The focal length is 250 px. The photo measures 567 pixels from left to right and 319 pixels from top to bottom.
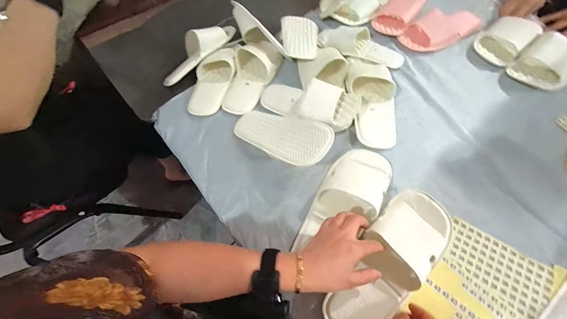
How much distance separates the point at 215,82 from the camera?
0.648 metres

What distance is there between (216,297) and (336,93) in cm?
42.3

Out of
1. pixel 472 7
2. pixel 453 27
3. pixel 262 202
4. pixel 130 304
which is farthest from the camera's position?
pixel 472 7

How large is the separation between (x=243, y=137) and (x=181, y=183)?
83.2cm

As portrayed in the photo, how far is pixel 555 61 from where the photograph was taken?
1.871 ft

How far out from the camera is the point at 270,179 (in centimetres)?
51.9

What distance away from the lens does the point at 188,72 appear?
2.108 feet

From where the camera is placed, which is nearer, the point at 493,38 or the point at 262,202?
the point at 262,202

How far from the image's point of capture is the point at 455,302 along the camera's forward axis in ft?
1.314

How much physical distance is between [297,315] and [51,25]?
0.684m

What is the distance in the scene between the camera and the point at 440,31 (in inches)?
26.18

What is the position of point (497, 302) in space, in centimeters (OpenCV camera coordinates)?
(34.1, 22.8, 39.7)

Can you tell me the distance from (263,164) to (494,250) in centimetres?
45.1

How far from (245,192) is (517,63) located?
0.707 meters

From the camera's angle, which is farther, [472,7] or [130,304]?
[472,7]

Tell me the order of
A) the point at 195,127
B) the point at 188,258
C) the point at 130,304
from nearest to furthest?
the point at 130,304 < the point at 188,258 < the point at 195,127

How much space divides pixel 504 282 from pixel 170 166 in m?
1.150

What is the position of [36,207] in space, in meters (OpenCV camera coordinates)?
(-0.680, 0.132, 0.686)

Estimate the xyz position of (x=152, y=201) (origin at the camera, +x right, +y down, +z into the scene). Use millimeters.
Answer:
(-647, 210, 1235)

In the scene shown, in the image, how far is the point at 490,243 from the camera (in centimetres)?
43.8

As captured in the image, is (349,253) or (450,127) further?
(450,127)

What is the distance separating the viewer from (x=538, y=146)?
1.666 ft

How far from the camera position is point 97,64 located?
32.78 inches
